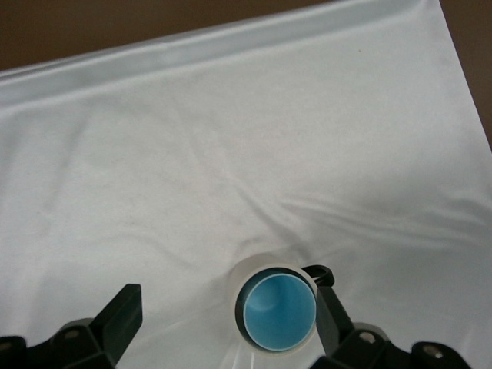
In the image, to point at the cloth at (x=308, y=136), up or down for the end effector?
I'd say up.
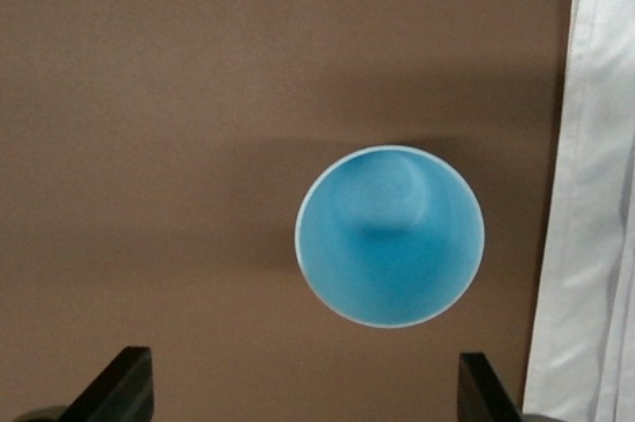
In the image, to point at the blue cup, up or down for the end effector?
I'd say up.
